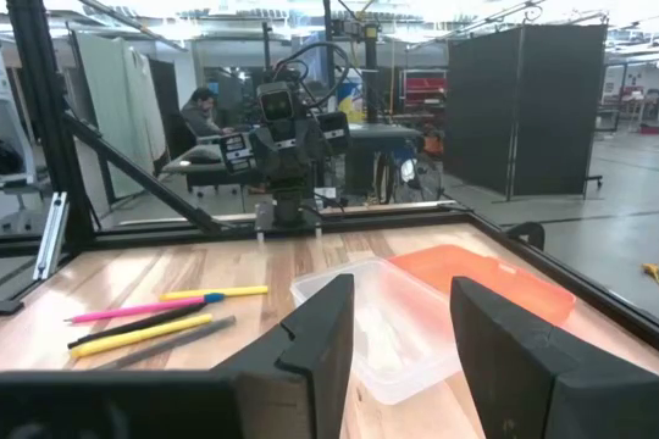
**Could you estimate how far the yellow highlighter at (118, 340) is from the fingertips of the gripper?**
approximately 42.7 cm

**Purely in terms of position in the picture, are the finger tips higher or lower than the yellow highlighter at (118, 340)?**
higher

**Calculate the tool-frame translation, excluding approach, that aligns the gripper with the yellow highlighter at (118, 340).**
27.4 cm left, then 20.9 cm down

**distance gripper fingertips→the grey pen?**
approximately 39.6 cm

